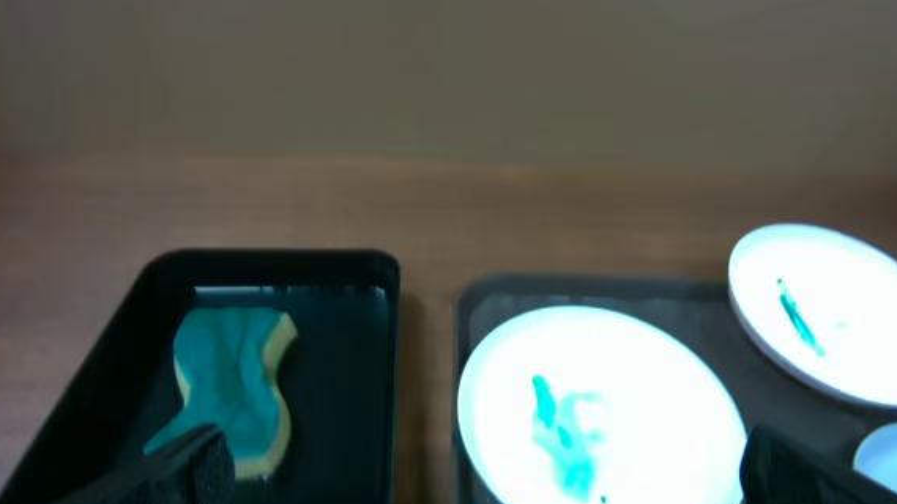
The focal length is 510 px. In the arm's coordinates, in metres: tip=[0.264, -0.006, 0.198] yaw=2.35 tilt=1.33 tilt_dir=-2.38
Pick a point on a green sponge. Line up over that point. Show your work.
Green sponge: pixel (232, 340)
Going straight down, the gripper lands: below the picture
Offset right in the picture ≈ -0.151 m
Offset up in the picture ≈ 0.170 m
Picture right, in the arm's axes = (cos(yaw), sin(yaw)) = (cos(2.35), sin(2.35)) = (-0.703, 0.711)
Picture up, in the arm's axes = (-sin(yaw), cos(yaw)) = (-0.711, -0.703)
Move = offset right × picture right + offset up × picture up = -0.151 × (-0.703, 0.711) + 0.170 × (-0.711, -0.703) = (-0.015, -0.227) m
New position = tip + move = (0.264, -0.006) + (-0.015, -0.227) = (0.249, -0.233) m
Length of the move = √((-0.015)² + (-0.227)²) = 0.227 m
Lined up to begin with (within 0.02 m)? 0.227 ≥ 0.02, so no
